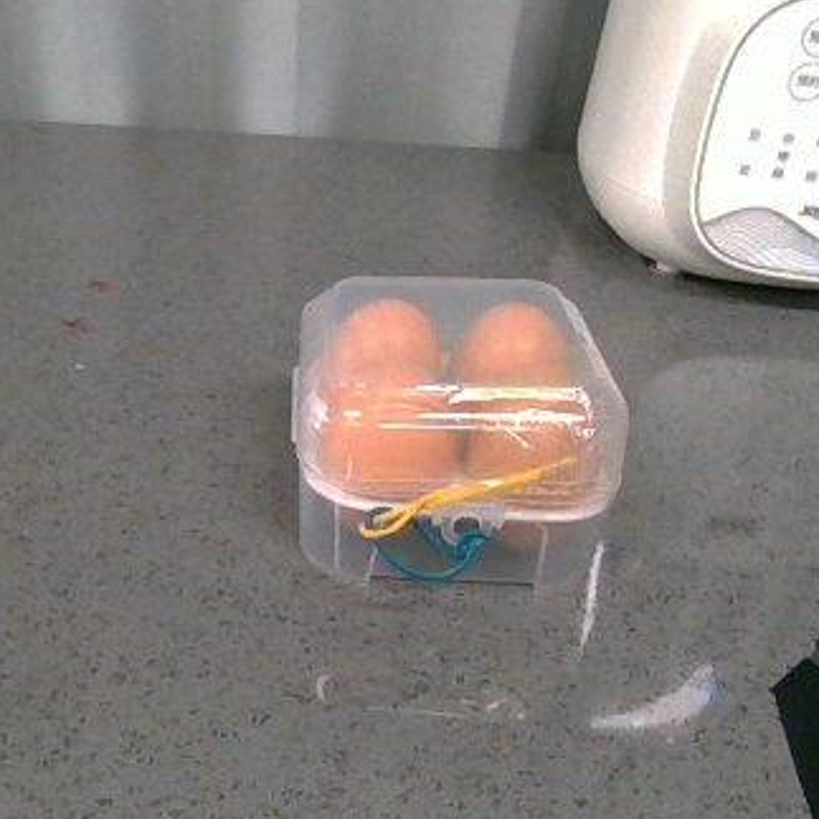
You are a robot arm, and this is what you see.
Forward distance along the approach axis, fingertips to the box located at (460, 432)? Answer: 18.7 centimetres
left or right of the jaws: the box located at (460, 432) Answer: Right
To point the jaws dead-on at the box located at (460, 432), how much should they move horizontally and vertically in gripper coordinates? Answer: Right: 4.5 centimetres, then down: 7.5 centimetres
